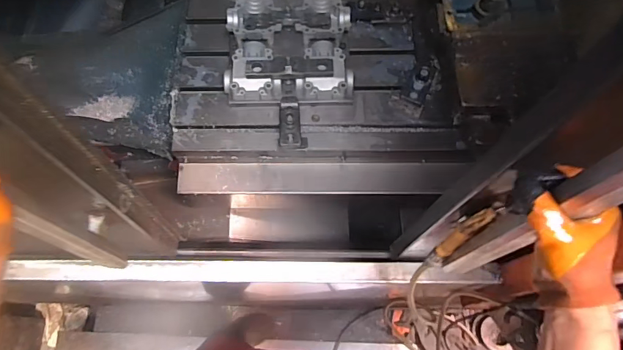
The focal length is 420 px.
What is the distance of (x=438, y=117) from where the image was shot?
1039 millimetres

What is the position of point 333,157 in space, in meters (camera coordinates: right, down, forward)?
(0.048, -0.041, 1.017)

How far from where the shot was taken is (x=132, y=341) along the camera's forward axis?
1426 mm

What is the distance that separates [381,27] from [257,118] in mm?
412

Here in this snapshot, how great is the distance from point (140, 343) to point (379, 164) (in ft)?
3.415

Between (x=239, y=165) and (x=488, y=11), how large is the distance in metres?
0.635

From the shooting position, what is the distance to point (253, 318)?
1.438 meters

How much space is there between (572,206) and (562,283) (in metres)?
0.074

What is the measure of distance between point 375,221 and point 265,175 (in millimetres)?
452

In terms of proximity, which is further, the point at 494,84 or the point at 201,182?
the point at 201,182

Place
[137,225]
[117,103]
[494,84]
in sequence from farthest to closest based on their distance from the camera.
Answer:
1. [117,103]
2. [494,84]
3. [137,225]

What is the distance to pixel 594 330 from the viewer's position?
409 mm

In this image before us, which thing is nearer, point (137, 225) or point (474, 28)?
point (137, 225)

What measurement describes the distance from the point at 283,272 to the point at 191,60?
2.574 feet

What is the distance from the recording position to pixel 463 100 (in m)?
0.862

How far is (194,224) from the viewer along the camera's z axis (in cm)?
118.1

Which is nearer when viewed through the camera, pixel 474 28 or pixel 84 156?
pixel 84 156

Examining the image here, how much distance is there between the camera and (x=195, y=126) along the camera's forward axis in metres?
0.996

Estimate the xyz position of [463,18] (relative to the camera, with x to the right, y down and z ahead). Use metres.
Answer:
(0.309, -0.324, 0.896)

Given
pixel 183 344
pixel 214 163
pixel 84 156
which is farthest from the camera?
pixel 183 344

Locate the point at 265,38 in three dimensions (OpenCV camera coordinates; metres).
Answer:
(-0.118, -0.341, 1.041)

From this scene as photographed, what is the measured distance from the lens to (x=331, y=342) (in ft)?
4.833

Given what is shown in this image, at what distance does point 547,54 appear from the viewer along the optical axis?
92.3cm
